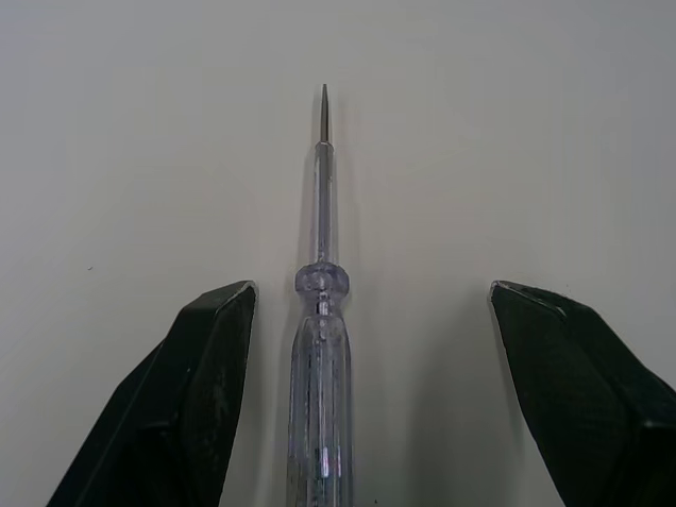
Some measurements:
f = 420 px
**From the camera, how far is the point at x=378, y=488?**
8.8 centimetres.

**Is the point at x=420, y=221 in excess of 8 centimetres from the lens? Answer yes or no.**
Yes.

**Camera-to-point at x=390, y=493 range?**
8.8 centimetres.

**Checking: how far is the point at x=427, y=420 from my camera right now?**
9.4 centimetres.

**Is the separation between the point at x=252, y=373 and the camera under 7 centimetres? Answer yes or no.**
No.

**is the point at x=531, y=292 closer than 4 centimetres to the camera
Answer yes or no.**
No.

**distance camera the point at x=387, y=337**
10.1 centimetres.

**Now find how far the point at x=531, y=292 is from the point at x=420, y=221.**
3.6 centimetres.

